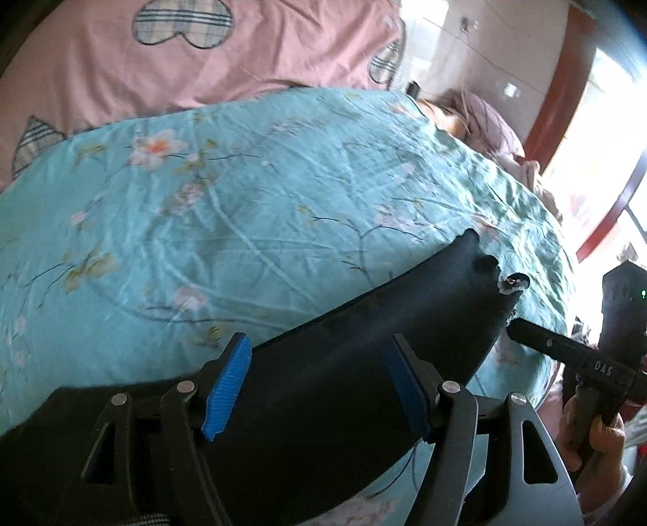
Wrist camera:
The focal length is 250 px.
How long would a straight line from the spot at pixel (313, 167) to the spot at pixel (459, 231) be (cm)? 20.3
Farther one, the spot at pixel (415, 188) or the spot at pixel (345, 231)? spot at pixel (415, 188)
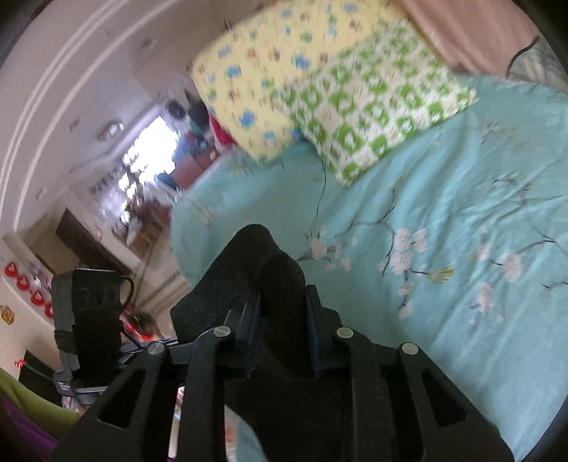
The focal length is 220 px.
How long would a straight line from the spot at pixel (378, 410) to the spot at pixel (120, 214) be (cm)? 481.7
Farther one, the spot at pixel (365, 314) or the spot at pixel (300, 152)? spot at pixel (300, 152)
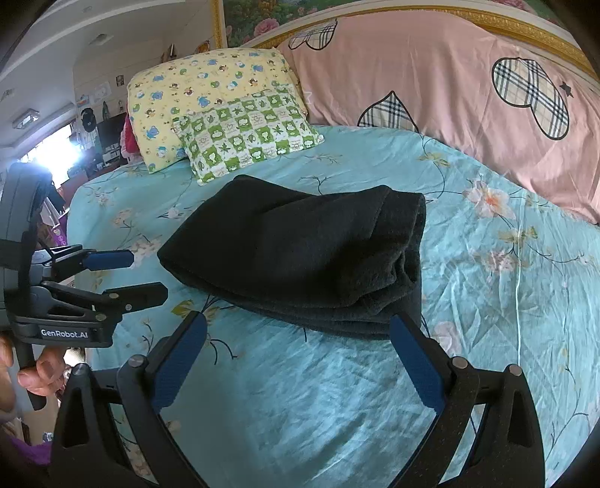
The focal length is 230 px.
How long would a straight line from the spot at pixel (263, 228) to the spot at pixel (395, 95) be (cm)? 47.1
Farther one, the spot at pixel (263, 228) or the spot at pixel (457, 213)? spot at pixel (457, 213)
